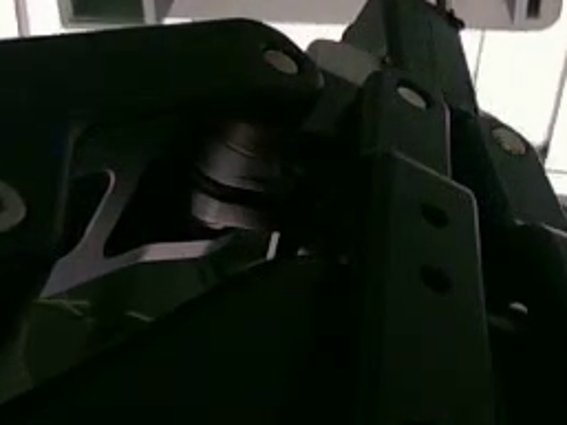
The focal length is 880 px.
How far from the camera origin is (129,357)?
0.249 feet

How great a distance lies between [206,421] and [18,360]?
0.065ft

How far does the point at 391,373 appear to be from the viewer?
7.4 centimetres

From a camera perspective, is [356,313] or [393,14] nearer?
[356,313]

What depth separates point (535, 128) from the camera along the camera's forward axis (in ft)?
1.312

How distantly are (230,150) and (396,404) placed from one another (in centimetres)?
5.0

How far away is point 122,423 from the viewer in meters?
0.071

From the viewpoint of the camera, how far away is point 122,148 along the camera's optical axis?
0.330 ft

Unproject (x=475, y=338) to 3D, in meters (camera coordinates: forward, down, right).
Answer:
(0.083, 0.012, 0.018)

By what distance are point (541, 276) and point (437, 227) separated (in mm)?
15

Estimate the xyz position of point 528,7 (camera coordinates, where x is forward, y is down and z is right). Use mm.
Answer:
(332, -80, 96)

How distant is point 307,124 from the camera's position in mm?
116

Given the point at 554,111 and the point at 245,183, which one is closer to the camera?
the point at 245,183

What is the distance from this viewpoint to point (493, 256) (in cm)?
11.3

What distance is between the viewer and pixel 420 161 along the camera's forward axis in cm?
11.0

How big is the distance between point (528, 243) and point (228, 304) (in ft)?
0.135

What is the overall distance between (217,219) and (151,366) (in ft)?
0.136

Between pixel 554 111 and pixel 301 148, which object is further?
pixel 554 111

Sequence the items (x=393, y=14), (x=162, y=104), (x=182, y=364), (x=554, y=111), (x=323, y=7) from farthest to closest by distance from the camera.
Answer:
1. (x=554, y=111)
2. (x=323, y=7)
3. (x=393, y=14)
4. (x=162, y=104)
5. (x=182, y=364)

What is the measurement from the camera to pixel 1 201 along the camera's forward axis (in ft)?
0.259

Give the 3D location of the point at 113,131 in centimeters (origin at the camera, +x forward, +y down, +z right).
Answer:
(9.7, -0.9, -1.8)

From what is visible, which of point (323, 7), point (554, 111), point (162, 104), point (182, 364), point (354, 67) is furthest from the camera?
point (554, 111)
